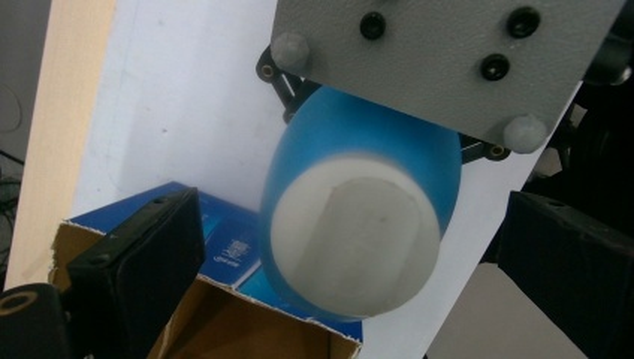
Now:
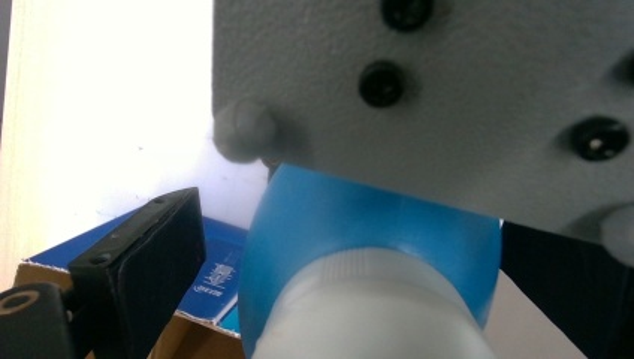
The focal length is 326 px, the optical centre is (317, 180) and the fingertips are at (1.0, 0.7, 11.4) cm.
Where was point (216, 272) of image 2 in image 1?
[232, 247]
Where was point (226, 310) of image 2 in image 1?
[245, 277]
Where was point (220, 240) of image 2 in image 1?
[234, 220]
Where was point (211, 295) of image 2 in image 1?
[229, 265]
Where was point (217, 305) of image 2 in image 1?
[235, 274]
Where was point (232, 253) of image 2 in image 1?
[246, 232]
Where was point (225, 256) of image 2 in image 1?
[240, 234]
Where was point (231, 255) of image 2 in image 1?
[245, 233]
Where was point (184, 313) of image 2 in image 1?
[206, 277]
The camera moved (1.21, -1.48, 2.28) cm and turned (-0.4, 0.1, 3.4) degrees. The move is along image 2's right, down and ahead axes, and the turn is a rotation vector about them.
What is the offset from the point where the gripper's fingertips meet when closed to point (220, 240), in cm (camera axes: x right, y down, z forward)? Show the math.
Same point in image 1: (234, 220)
Lens distortion: small
Without the rotation = (234, 220) rotated by (0.4, -0.1, -3.4) degrees = (236, 223)
Disparity in y = 223 − 240 = -17 px
Pixels from centre = 223 − 180 = 43 px
Depth = (focal length × move down − pixels from centre × move ahead) / disparity = (326 × (-1.48) − 43 × 2.28) / (-17) = (-482.48 − 98.04) / (-17) = -580.52 / (-17) = 34.1 cm
Right of the camera = (x − centre x) × depth / focal length = (220 − 317) × 34.1 / 326 = -10.1 cm
Down from the camera = (y − centre y) × depth / focal length = (240 − 180) × 34.1 / 326 = 6.3 cm
From the fingertips = (right, down, depth) − fingertips = (-10.1, 6.3, 34.1) − (1.0, 0.7, 11.4) = (-11.1, 5.6, 22.7) cm
Would the fingertips close on that exact spot? no
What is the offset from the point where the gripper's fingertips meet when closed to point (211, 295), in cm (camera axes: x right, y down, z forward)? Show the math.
Same point in image 1: (229, 265)
Lens distortion: small
Without the rotation = (229, 265) rotated by (0.4, -0.1, -3.4) degrees = (234, 268)
Disparity in y = 268 − 295 = -27 px
Pixels from centre = 268 − 180 = 88 px
Depth = (focal length × move down − pixels from centre × move ahead) / disparity = (326 × (-1.48) − 88 × 2.28) / (-27) = (-482.48 − 200.64) / (-27) = -683.12 / (-27) = 25.3 cm
Right of the camera = (x − centre x) × depth / focal length = (211 − 317) × 25.3 / 326 = -8.2 cm
Down from the camera = (y − centre y) × depth / focal length = (295 − 180) × 25.3 / 326 = 8.9 cm
From the fingertips = (right, down, depth) − fingertips = (-8.2, 8.9, 25.3) − (1.0, 0.7, 11.4) = (-9.2, 8.2, 13.9) cm
Would the fingertips close on that exact spot? no
